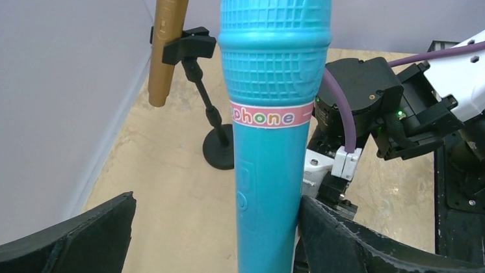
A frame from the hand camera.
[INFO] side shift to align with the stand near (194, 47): left by 41 millimeters
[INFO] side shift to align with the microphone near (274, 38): right by 23 millimeters
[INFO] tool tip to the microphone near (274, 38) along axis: 12 millimeters
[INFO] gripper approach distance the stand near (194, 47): 267 millimeters
